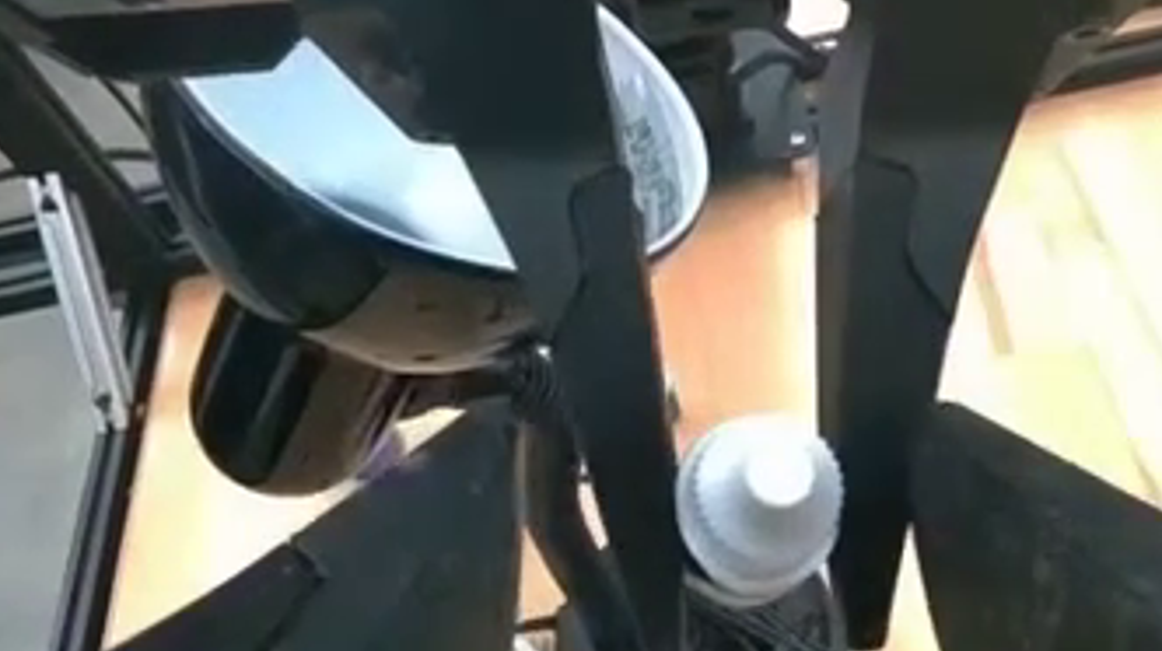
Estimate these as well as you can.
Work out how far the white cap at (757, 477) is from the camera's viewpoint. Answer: around 4.5 in
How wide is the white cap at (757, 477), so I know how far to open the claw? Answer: around 0.7 in
